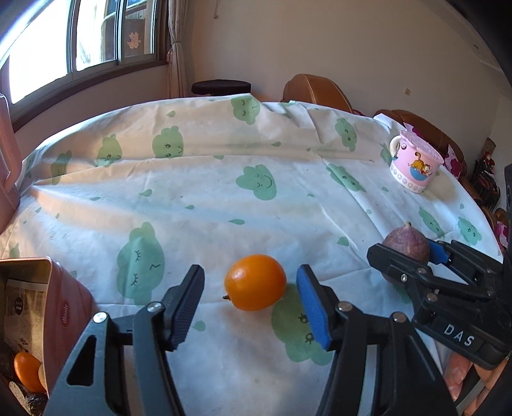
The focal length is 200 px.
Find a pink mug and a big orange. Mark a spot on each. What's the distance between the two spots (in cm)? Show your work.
Pink mug: pixel (408, 158), depth ≈ 23.9 cm
Big orange: pixel (255, 282), depth ≈ 10.6 cm
Gap in the image plane ≈ 29.9 cm
Depth gap = 23.9 − 10.6 = 13.3 cm
Straight-line distance = √(gap in the image plane² + depth gap²) = √(29.9² + 13.3²) = 32.7 cm
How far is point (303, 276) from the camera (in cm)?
10.3
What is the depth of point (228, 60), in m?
1.675
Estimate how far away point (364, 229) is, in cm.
18.0
